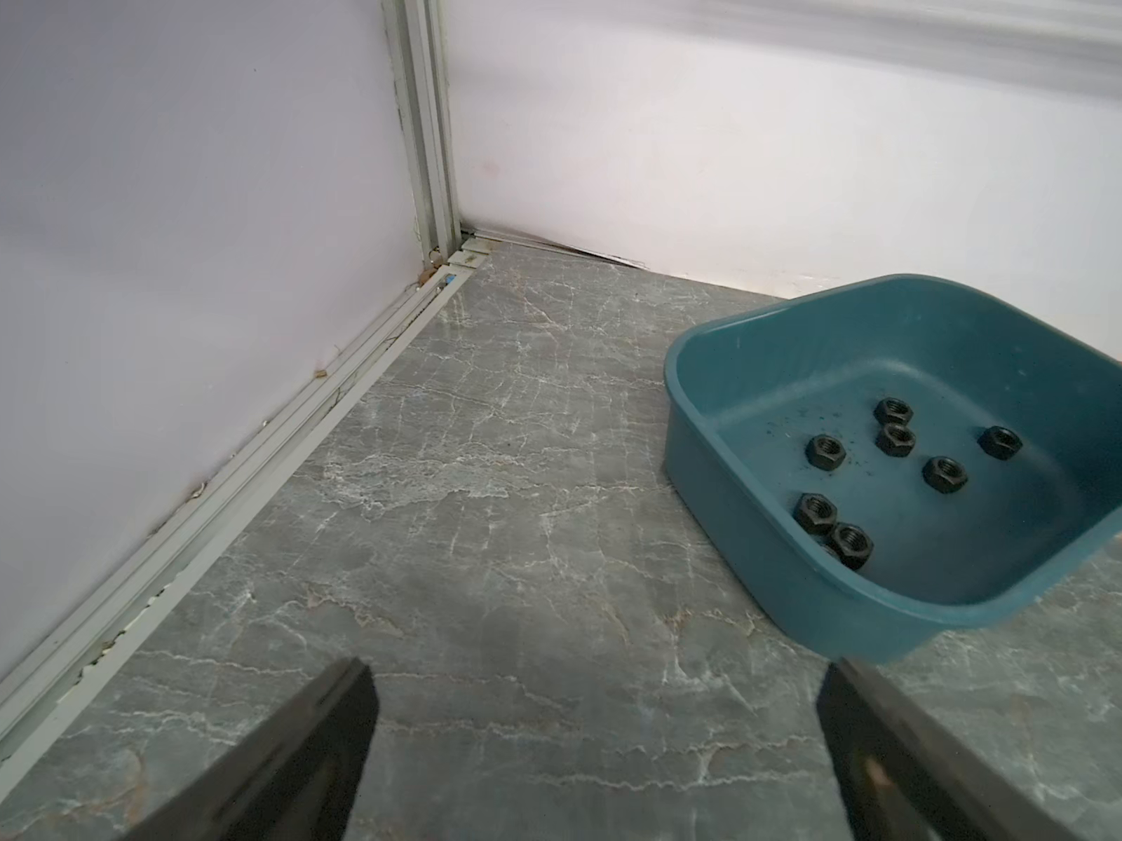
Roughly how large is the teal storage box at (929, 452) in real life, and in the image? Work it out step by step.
Physical size ≈ 17.5 cm
Opposite edges: (808, 296), (1039, 594)
Size in pixels = √((1039 − 808)² + (594 − 296)²) = 377 px
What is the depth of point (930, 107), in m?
0.34
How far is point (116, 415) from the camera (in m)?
0.23
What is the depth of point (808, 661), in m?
0.20
